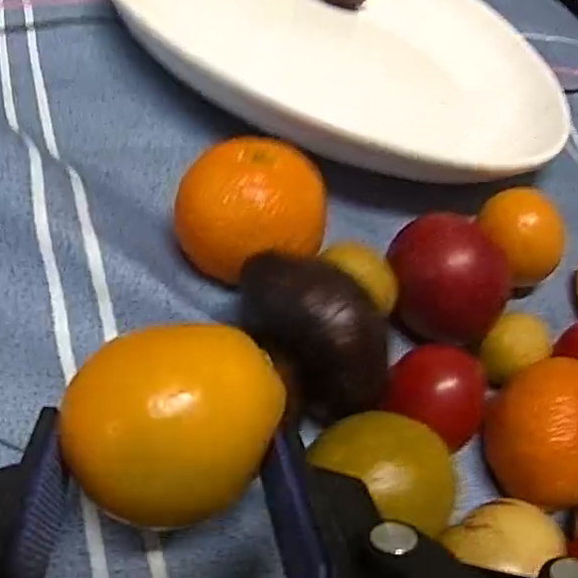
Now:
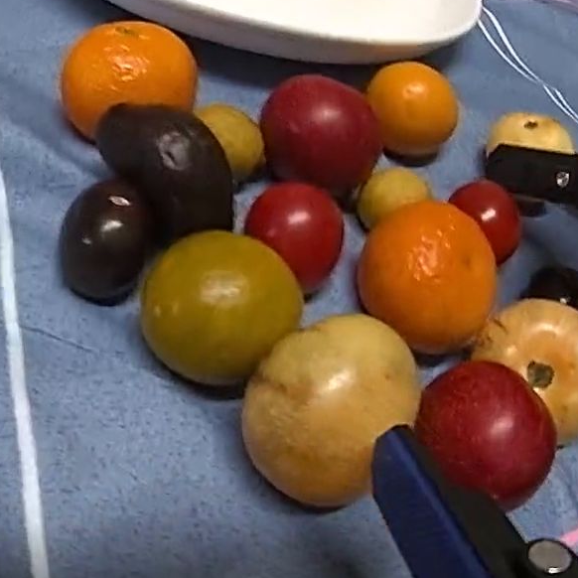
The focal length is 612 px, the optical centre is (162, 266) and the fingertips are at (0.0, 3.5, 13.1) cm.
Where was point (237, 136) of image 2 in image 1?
[379, 287]
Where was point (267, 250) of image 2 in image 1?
[425, 429]
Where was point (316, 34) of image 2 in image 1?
[422, 152]
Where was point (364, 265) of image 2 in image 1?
[498, 425]
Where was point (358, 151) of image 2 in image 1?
[490, 301]
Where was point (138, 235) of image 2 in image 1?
[294, 414]
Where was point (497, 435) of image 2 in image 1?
out of view
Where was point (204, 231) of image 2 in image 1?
[367, 413]
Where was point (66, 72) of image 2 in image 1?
[184, 196]
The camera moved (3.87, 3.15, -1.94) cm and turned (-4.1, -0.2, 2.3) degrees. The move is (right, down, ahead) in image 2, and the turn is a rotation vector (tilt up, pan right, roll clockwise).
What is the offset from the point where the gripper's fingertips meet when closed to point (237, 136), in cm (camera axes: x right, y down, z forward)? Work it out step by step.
Match in image 1: (379, 287)
Lens distortion: small
With the camera's turn undone = (379, 287) rotated by (4.1, 0.2, -2.3) degrees = (381, 234)
Disparity in x = 381 - 237 = 144 px
Pixels from centre = 381 - 162 = 219 px
Depth = (focal length * move right - pixels from centre * move ahead) / disparity = (612 * 3.87 - 219 * (-1.94)) / 144 = (2368.44 - (-424.86)) / 144 = 2793.3 / 144 = 19.4 cm
Right of the camera = (x - centre x) * depth / focal length = (237 - 162) * 19.4 / 612 = 2.4 cm
Down from the camera = (y - centre y) * depth / focal length = (136 - 266) * 19.4 / 612 = -4.1 cm
From the fingertips = (right, down, depth) - fingertips = (2.4, -4.1, 19.4) - (0.0, 3.5, 13.1) = (2.4, -7.6, 6.3) cm
Between the fingers? no
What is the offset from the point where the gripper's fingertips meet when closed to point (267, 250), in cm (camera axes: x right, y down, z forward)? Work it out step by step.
Match in image 1: (425, 429)
Lens distortion: too large to triangulate
Depth ≈ 15.0 cm
Right of the camera = (x - centre x) * depth / focal length = (267 - 162) * 15.0 / 612 = 2.6 cm
Down from the camera = (y - centre y) * depth / focal length = (250 - 266) * 15.0 / 612 = -0.4 cm
From the fingertips = (right, down, depth) - fingertips = (2.6, -0.4, 15.0) - (0.0, 3.5, 13.1) = (2.6, -3.9, 1.9) cm
Between the fingers? no
